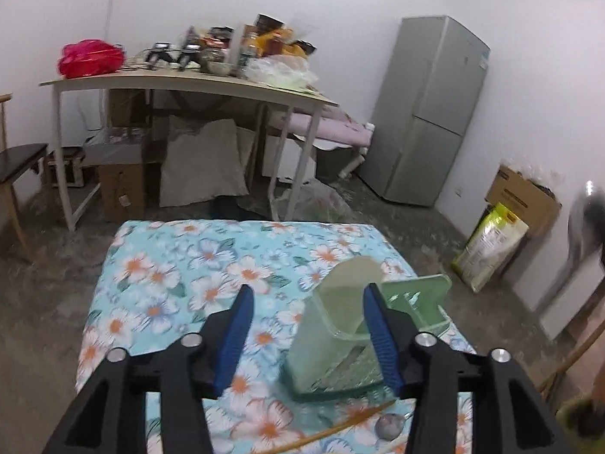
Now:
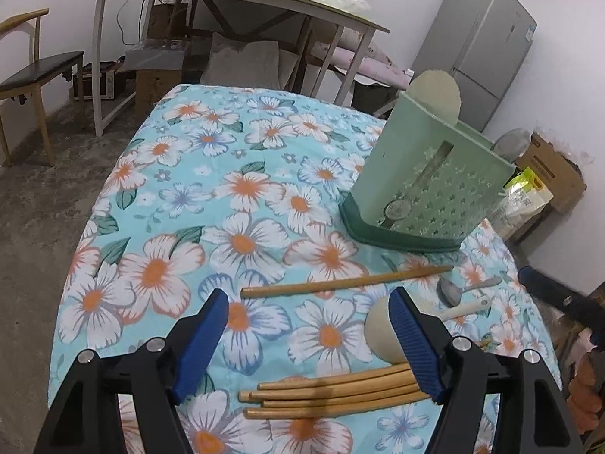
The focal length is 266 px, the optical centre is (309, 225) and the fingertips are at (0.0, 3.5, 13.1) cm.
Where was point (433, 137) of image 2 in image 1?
[338, 349]
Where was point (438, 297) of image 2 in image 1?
[376, 437]
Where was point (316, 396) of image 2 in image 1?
out of view
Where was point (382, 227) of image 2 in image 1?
[316, 392]
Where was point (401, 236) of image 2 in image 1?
[337, 392]
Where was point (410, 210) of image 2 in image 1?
[337, 382]
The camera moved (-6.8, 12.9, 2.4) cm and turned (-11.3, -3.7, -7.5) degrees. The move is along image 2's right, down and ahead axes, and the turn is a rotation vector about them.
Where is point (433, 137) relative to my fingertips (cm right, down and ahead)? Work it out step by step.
In image 1: (338, 349)
Lens distortion: too large to triangulate
Depth: about 18.0 cm
Right of the camera: about 9.5 cm
Down from the camera: about -6.8 cm
Offset = (right, down, depth) - fingertips = (9.5, -6.8, 18.0) - (0.0, 3.5, 13.1) = (9.5, -10.3, 4.9) cm
Between the fingers? no
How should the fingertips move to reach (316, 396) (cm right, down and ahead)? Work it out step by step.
In image 1: out of view, so can't triangulate
Depth: about 14.0 cm
Right of the camera: about 0.4 cm
Down from the camera: about 10.6 cm
Offset = (right, down, depth) - fingertips = (0.4, 10.6, 14.0) - (0.0, 3.5, 13.1) = (0.4, 7.1, 0.9) cm
Between the fingers? no
